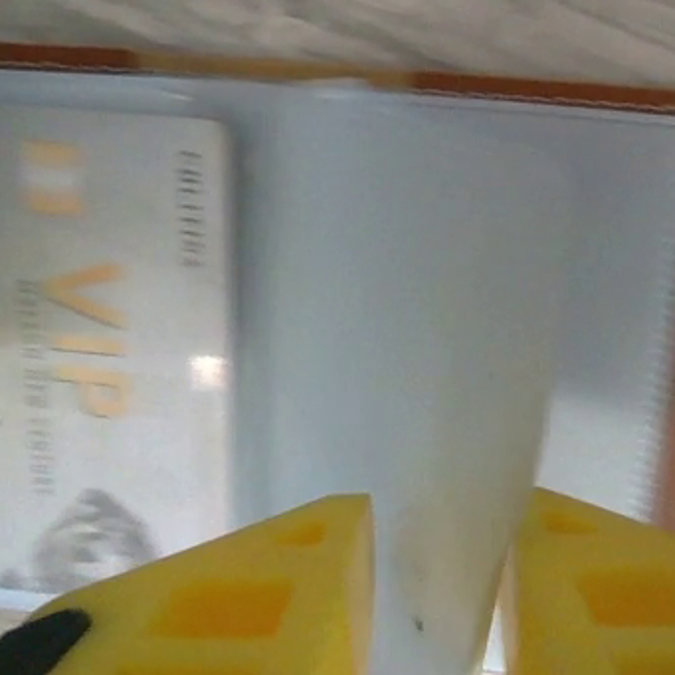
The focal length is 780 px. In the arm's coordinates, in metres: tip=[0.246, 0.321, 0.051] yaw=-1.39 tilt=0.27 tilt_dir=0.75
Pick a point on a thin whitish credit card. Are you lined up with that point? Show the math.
Thin whitish credit card: pixel (70, 228)
Going straight down, the gripper lands at: (436, 520)
Gap right in the image ≈ -0.064 m
Gap up in the image ≈ 0.030 m
Image right, in the arm's axes = (cos(yaw), sin(yaw)) = (cos(-1.39), sin(-1.39)) = (0.180, -0.984)
Image up, in the arm's axes = (-sin(yaw), cos(yaw)) = (0.984, 0.180)
Move = gap right × image right + gap up × image up = -0.064 × (0.180, -0.984) + 0.030 × (0.984, 0.180) = (0.018, 0.068) m
Goal = tip + move = (0.246, 0.321) + (0.018, 0.068) = (0.264, 0.389) m
Distance to move = √(0.018² + 0.068²) = 0.070 m
Lined up (within 0.02 m)? 0.070 ≥ 0.02, so no
